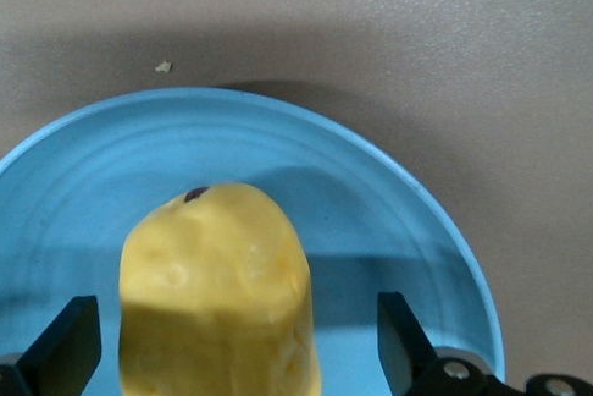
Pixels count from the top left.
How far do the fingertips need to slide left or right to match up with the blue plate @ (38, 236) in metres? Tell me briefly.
0.076 metres to the left, roughly.
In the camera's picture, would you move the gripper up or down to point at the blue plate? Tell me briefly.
Up, in its own frame.
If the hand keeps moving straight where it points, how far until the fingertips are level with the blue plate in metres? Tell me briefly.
I'd say 0.015 metres.
